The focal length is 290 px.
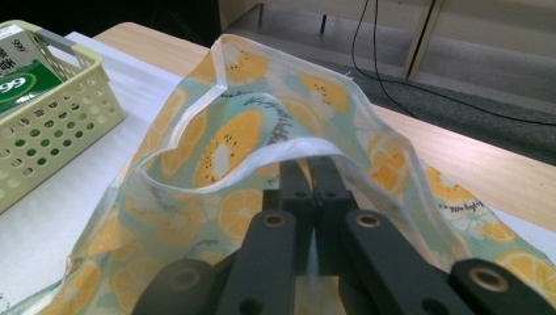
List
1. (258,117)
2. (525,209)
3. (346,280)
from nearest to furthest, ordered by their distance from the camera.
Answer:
(346,280)
(258,117)
(525,209)

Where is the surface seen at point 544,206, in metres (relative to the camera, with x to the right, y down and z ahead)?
(0.259, 0.048, 0.275)

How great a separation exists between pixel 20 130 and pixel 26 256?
11.7cm

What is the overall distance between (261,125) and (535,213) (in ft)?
0.956

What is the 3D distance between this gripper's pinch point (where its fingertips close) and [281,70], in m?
0.075

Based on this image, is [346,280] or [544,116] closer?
[346,280]

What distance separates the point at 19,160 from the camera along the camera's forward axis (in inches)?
11.07

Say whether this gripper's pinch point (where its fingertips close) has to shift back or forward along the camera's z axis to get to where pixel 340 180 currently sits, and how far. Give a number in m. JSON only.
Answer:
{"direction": "back", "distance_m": 0.023}

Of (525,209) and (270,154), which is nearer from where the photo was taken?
(270,154)

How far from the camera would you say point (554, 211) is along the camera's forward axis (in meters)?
0.271

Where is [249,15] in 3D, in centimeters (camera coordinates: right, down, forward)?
(-18.6, -95.3, 190.6)

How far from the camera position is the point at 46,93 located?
27.5cm

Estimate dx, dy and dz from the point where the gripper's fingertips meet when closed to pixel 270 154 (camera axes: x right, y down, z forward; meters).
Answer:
(-0.012, -0.008, 0.013)

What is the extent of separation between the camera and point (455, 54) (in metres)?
1.478

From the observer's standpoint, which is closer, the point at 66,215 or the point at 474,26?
the point at 66,215

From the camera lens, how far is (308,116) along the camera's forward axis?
6.45 inches

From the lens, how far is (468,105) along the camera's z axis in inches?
49.34

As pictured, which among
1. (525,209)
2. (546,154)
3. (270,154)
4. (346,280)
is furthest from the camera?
(546,154)

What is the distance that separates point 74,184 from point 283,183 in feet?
1.018

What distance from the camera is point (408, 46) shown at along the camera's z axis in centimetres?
154.6

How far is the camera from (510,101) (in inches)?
49.15

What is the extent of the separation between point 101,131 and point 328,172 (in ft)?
1.116

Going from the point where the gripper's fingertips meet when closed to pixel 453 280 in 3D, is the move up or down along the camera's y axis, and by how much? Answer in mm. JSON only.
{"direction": "down", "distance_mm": 18}

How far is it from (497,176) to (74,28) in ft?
3.876

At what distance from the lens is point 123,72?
0.430 metres

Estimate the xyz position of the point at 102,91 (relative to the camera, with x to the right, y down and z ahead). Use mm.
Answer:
(-199, -75, 323)

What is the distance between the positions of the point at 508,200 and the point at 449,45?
5.133ft
